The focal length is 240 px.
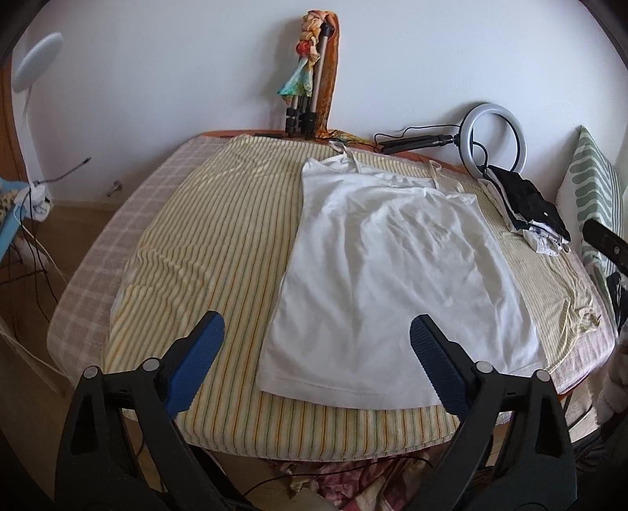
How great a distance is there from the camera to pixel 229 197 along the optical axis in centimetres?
35.1

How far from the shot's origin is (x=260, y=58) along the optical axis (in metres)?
0.453

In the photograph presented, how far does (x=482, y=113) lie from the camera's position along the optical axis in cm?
46.3

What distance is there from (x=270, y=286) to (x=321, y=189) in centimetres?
18.9

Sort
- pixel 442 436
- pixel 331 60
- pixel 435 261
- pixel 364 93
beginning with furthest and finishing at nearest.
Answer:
pixel 364 93, pixel 331 60, pixel 435 261, pixel 442 436

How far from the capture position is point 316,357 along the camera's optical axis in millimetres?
193

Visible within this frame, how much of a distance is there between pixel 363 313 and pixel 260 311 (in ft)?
0.333

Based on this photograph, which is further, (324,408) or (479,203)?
(479,203)

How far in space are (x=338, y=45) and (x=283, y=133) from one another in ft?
0.917

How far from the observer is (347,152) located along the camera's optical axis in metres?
0.511

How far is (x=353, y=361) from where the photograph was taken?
0.195 meters

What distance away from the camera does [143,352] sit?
0.172 metres

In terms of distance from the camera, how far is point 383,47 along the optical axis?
41.5 centimetres

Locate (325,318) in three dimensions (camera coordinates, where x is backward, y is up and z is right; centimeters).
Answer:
(-22.1, -6.7, 1.0)

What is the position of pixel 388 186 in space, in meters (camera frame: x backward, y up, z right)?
(-0.419, 0.111, 0.136)

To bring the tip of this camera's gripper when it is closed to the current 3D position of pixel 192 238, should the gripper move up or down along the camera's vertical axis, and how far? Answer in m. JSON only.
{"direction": "up", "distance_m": 0.047}

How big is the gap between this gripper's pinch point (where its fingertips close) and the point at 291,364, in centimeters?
8.5

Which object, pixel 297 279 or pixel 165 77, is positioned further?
pixel 165 77

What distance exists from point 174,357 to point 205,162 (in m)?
0.454

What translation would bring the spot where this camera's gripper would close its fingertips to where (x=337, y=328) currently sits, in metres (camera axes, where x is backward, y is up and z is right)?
(-0.085, -0.040, 0.021)

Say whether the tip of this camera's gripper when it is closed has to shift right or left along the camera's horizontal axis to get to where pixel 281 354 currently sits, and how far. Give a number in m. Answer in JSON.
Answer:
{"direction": "left", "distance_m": 0.028}

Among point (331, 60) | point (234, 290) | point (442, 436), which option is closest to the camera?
point (442, 436)

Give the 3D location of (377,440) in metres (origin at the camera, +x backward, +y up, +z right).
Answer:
(-0.148, -0.160, 0.053)

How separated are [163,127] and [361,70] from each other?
0.597 m

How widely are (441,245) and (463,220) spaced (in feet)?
0.343

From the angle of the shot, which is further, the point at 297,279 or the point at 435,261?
the point at 435,261

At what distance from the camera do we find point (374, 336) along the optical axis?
21.4 centimetres
